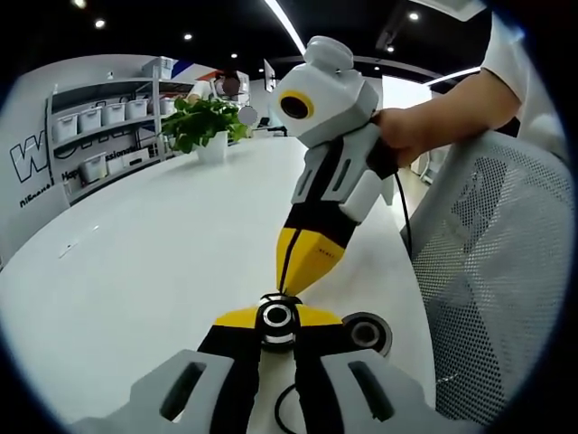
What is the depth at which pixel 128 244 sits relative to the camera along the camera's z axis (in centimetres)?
22.5

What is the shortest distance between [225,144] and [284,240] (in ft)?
2.379

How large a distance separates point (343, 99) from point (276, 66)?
6.213 meters

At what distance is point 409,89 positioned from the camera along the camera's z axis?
3860 mm

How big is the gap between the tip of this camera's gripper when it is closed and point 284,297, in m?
0.019

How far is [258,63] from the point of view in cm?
397.6

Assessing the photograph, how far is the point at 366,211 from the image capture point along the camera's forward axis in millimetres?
114

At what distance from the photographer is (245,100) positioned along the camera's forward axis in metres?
4.071

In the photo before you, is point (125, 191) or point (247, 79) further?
point (247, 79)

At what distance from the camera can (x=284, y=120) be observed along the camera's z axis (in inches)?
5.84

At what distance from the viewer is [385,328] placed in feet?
0.336

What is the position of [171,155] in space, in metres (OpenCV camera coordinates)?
(-1.588, -0.912, 2.205)

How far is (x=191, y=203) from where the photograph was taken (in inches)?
13.77

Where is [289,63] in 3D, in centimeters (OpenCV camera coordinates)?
(11.0, -458.9, 421.2)

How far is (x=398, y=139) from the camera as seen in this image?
13.3 centimetres

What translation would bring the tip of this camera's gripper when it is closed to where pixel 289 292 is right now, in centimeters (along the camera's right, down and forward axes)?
(-0.1, -1.1, 0.6)

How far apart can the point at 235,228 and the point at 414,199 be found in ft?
9.312

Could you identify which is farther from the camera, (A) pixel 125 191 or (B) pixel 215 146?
(B) pixel 215 146

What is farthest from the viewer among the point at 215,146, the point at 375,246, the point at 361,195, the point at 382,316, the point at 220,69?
the point at 220,69

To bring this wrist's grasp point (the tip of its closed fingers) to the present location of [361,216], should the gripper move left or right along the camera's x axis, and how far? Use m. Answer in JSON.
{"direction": "right", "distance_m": 0.044}

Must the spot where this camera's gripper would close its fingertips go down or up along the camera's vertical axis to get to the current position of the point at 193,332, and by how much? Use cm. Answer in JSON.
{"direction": "down", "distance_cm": 3.0}

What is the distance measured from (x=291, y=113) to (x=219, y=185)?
0.350 metres

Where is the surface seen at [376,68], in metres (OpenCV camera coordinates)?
(2.586, -4.359, 3.703)

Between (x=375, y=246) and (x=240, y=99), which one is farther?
(x=240, y=99)

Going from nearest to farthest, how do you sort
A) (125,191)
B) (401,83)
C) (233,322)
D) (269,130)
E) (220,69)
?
(233,322)
(125,191)
(269,130)
(220,69)
(401,83)

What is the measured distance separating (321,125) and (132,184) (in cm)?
77.9

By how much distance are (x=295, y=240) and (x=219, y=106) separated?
2.509ft
